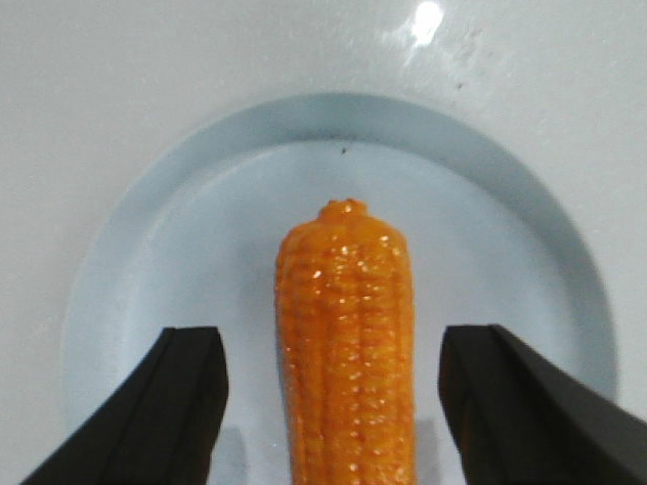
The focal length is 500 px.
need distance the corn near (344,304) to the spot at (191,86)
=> Approximately 11.0 centimetres.
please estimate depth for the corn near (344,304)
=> Approximately 15.0 centimetres.
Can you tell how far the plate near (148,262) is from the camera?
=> Approximately 19.4 centimetres.
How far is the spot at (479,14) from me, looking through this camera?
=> Approximately 19.1 centimetres.
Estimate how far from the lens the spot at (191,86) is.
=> Approximately 19.8 centimetres.
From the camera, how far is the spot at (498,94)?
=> Approximately 18.9 centimetres.
